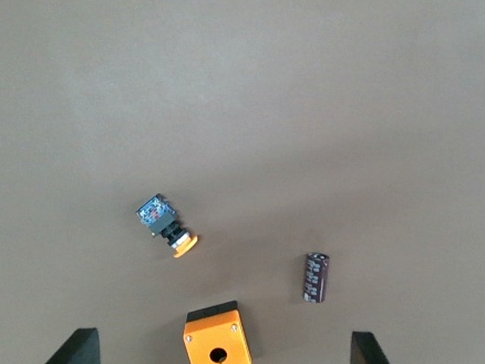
For the next grasp on the orange cube, shift left or shift right? Answer: Left.
Work out how far the orange cube is from the camera's viewpoint. I need it in cm. Answer: 54.2cm.
